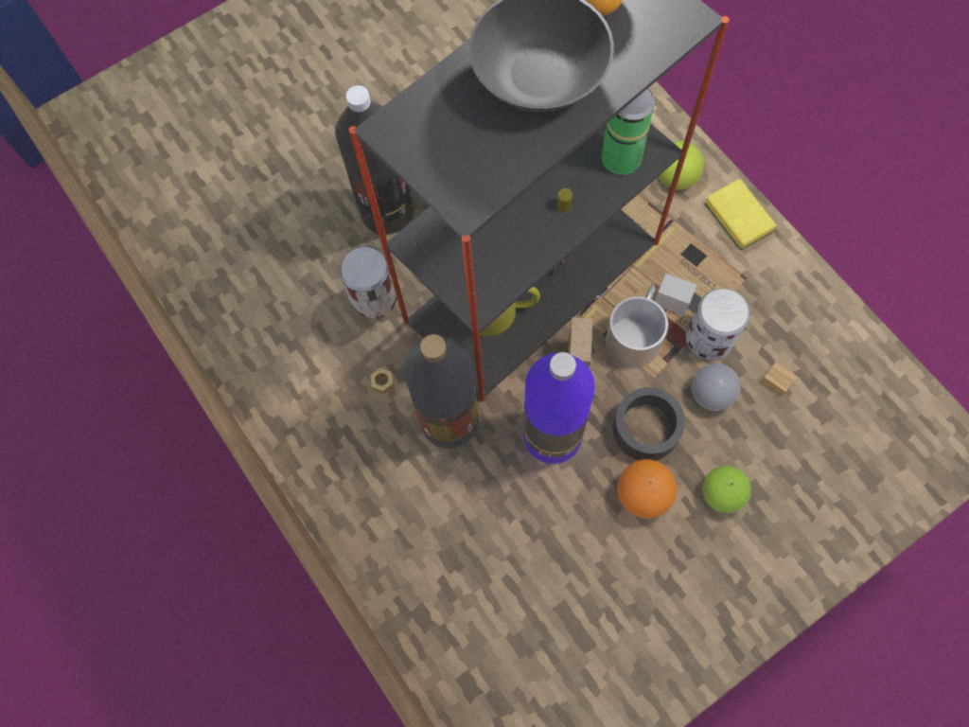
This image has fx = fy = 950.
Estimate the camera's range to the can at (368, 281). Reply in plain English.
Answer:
Around 1.4 m.
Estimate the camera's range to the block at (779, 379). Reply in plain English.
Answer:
Around 1.4 m.
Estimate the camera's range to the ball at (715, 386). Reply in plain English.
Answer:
Around 1.4 m.
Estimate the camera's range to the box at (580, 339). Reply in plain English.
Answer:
Around 1.4 m.
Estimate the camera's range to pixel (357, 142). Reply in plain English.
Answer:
Around 1.0 m.
